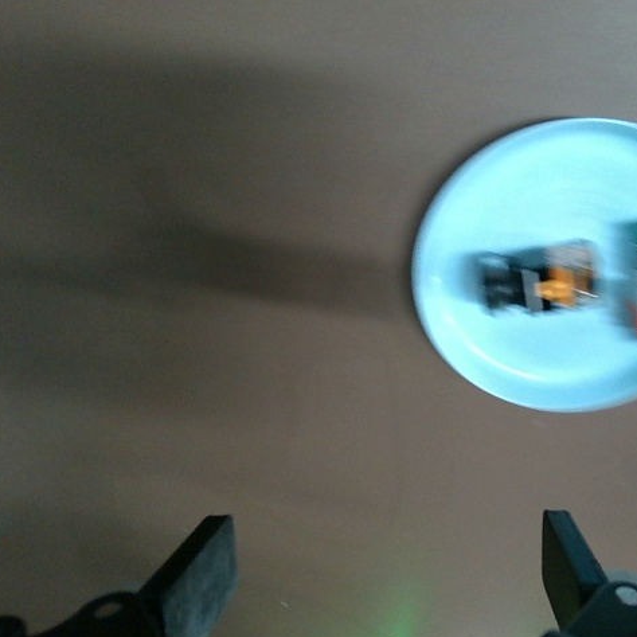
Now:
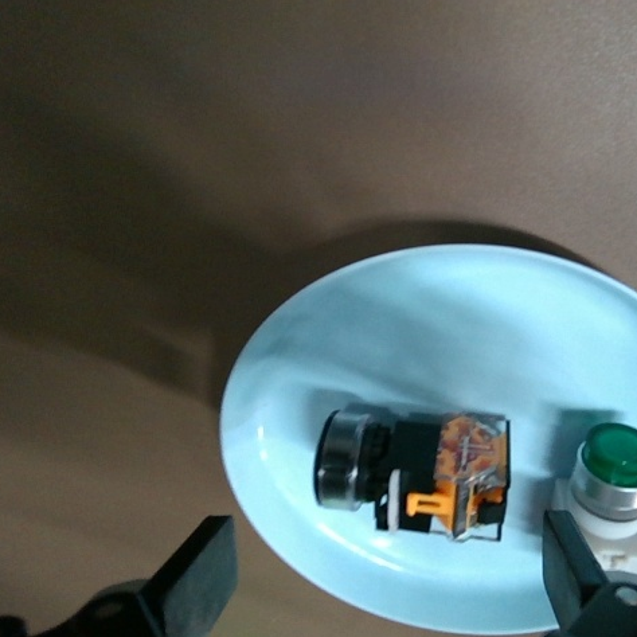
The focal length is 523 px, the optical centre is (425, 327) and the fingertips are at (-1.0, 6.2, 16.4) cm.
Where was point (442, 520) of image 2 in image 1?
[562, 302]
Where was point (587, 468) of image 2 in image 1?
out of view
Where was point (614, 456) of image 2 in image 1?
out of view
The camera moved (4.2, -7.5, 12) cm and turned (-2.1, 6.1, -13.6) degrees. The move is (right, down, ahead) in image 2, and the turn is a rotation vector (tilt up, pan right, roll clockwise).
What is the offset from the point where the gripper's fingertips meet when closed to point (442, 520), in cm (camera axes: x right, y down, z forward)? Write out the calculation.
In image 1: (562, 302)
Lens distortion: small
With the camera's turn undone = (562, 302) rotated by (2.1, -6.1, 13.6) degrees = (509, 309)
Parallax in y = 309 − 520 = -211 px
Pixels from centre = 309 − 327 = -18 px
Depth = (focal length × move down − pixels from centre × move ahead) ÷ parallax = (523 × (-7.5) − (-18) × 12) ÷ (-211) = (-3922.5 − (-216)) ÷ (-211) = -3706.5 ÷ (-211) = 17.6 cm
Right of the camera = (x − centre x) × depth ÷ focal length = (442 − 425) × 17.6 ÷ 523 = 0.6 cm
Down from the camera = (y − centre y) × depth ÷ focal length = (520 − 327) × 17.6 ÷ 523 = 6.5 cm
Offset = (right, down, depth) − fingertips = (0.6, 6.5, 17.6) − (-1.0, 6.2, 16.4) = (1.6, 0.3, 1.2) cm
If I closed now, would that point be between the fingertips? maybe
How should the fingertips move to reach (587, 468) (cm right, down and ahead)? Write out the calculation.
In image 1: out of view, so can't triangulate
Depth by eye ≈ 17.5 cm
Right of the camera = (x − centre x) × depth ÷ focal length = (587 − 425) × 17.5 ÷ 523 = 5.4 cm
Down from the camera = (y − centre y) × depth ÷ focal length = (468 − 327) × 17.5 ÷ 523 = 4.7 cm
Offset = (right, down, depth) − fingertips = (5.4, 4.7, 17.5) − (-1.0, 6.2, 16.4) = (6.4, -1.5, 1.1) cm
If I closed now, would that point be between the fingertips? no
